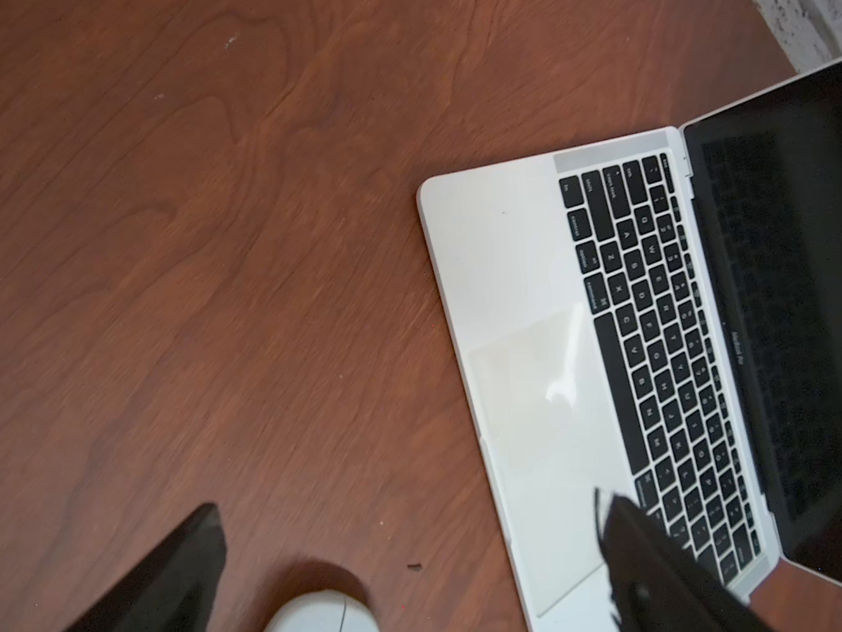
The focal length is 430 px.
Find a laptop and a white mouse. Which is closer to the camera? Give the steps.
Laptop: pixel (737, 296), depth ≈ 30.5 cm
White mouse: pixel (323, 615), depth ≈ 16.9 cm
Comparison: 16.9 < 30.5
Answer: white mouse
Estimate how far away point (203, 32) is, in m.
0.185
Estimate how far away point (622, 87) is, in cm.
29.0
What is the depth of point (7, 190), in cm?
15.4
